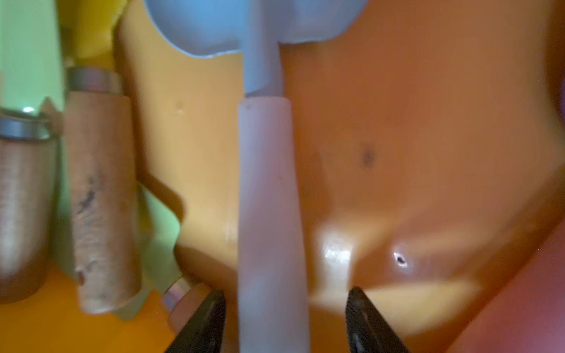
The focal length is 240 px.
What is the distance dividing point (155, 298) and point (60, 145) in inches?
3.38

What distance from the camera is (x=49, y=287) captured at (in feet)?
0.433

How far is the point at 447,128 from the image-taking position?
0.244 feet

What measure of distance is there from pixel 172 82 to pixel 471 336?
136 millimetres

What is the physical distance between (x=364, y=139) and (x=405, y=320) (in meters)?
0.073

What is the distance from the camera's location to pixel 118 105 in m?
0.092

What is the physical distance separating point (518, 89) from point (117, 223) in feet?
0.464

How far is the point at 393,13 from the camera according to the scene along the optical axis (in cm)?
6.8

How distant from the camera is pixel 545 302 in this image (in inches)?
2.70

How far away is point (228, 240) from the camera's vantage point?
0.362 ft

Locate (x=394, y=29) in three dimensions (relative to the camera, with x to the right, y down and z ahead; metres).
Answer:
(0.034, -0.041, 0.069)

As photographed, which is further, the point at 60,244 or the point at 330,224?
the point at 60,244

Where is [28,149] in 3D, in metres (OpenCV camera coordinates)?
(-0.108, -0.011, 0.103)

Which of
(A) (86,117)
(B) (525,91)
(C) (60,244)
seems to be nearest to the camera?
(B) (525,91)

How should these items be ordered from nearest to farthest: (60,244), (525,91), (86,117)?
(525,91), (86,117), (60,244)

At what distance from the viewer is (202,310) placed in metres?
0.083

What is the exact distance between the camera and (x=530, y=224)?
0.077 metres

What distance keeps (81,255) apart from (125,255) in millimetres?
14

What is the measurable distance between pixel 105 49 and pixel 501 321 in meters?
0.161

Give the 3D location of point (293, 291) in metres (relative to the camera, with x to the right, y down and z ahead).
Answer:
(0.003, 0.033, 0.075)

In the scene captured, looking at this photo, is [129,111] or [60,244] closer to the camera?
[129,111]

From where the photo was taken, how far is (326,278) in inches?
4.08
